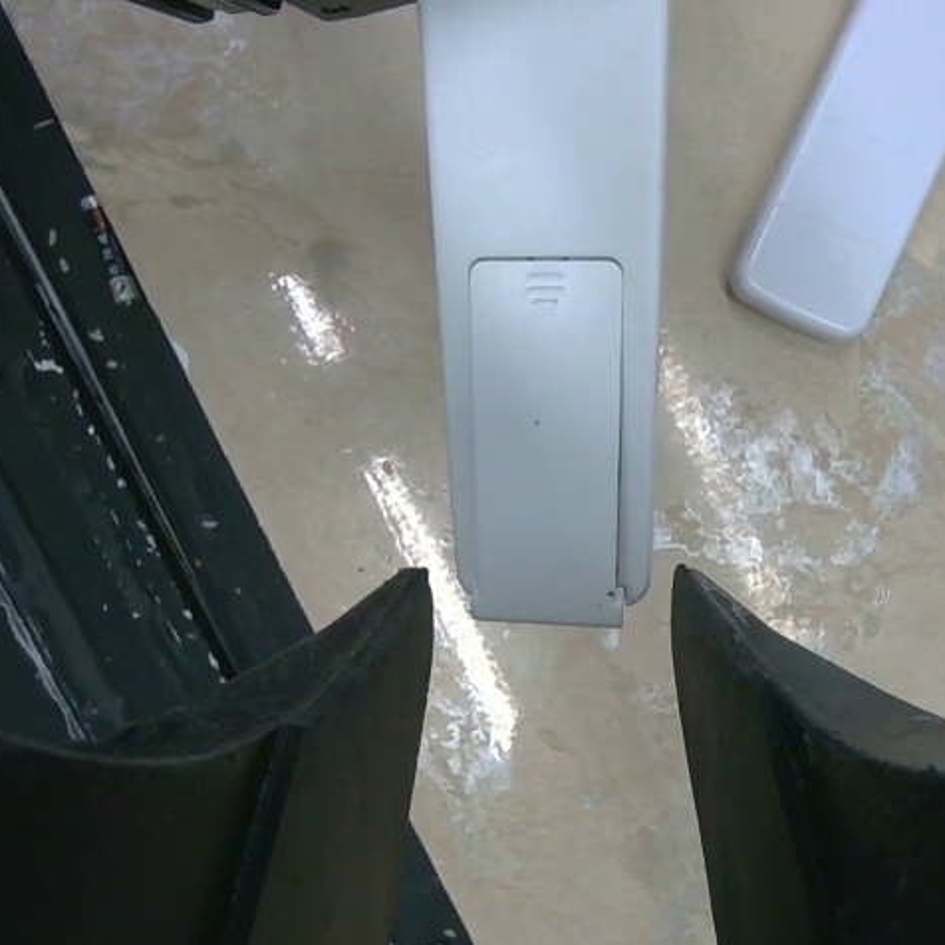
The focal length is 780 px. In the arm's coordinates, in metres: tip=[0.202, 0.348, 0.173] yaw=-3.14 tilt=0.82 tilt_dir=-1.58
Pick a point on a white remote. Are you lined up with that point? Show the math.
White remote: at (910, 64)
Where the gripper would land if lowered vertically: (550, 582)
Gap right in the picture ≈ 0.128 m
Gap up in the picture ≈ 0.163 m
Picture right, in the arm's axes = (cos(yaw), sin(yaw)) = (cos(-3.14), sin(-3.14)) = (-1.000, -0.002)
Picture up, in the arm's axes = (-sin(yaw), cos(yaw)) = (0.002, -1.000)
Move = gap right × picture right + gap up × picture up = 0.128 × (-1.000, -0.002) + 0.163 × (0.002, -1.000) = (-0.128, -0.163) m
New position = tip + move = (0.202, 0.348) + (-0.128, -0.163) = (0.074, 0.185) m
Distance to move = √((-0.128)² + (-0.163)²) = 0.207 m
Lined up (within 0.02 m)? 0.207 ≥ 0.02, so no
